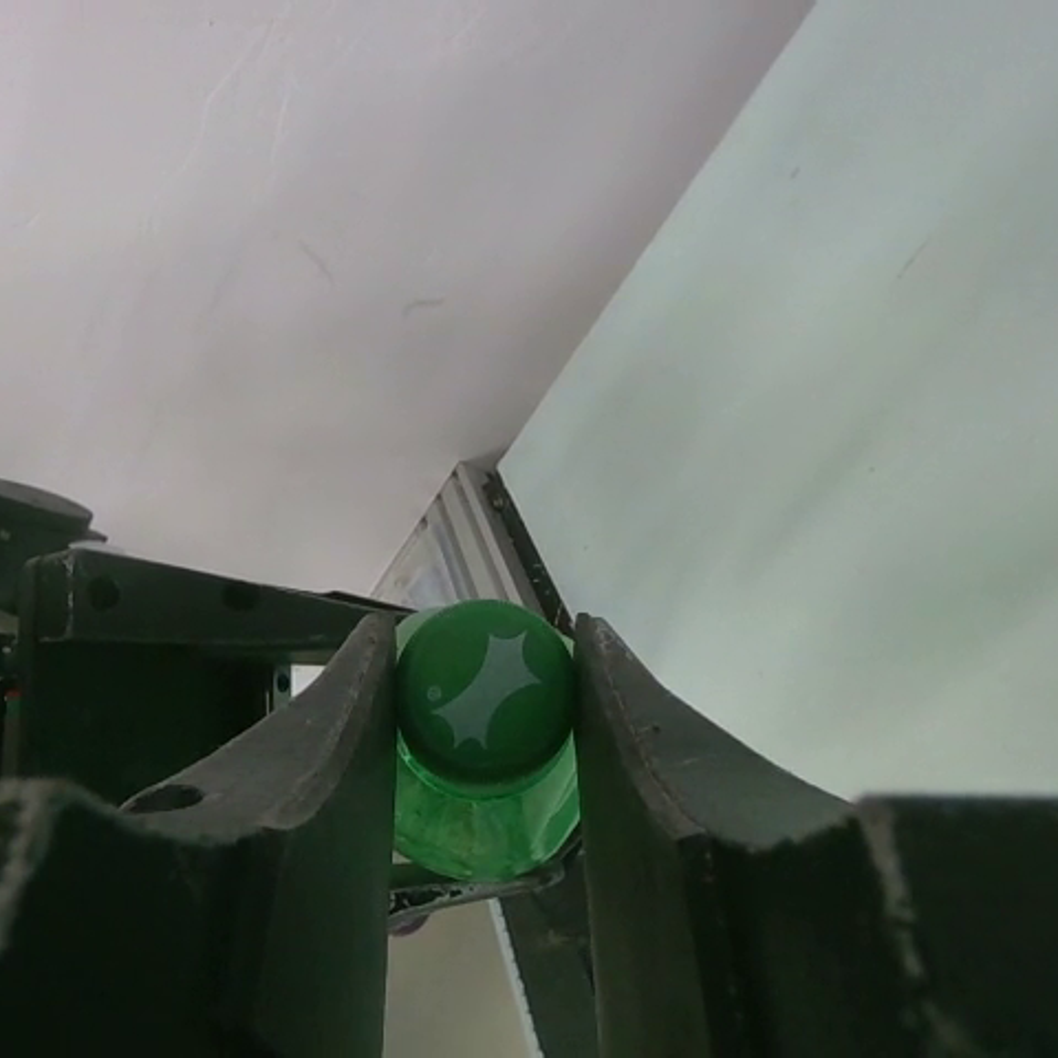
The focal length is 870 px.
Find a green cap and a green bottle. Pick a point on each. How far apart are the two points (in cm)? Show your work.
Green cap: pixel (481, 666), depth ≈ 13.0 cm
Green bottle: pixel (486, 770), depth ≈ 12.7 cm
Difference in the image plane ≈ 1.5 cm
Depth difference = 13.0 − 12.7 = 0.3 cm
Total distance = √(difference in the image plane² + depth difference²) = √(1.5² + 0.3²) = 1.5 cm
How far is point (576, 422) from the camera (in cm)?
70.8
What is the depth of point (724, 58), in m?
0.685
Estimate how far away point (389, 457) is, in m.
0.827
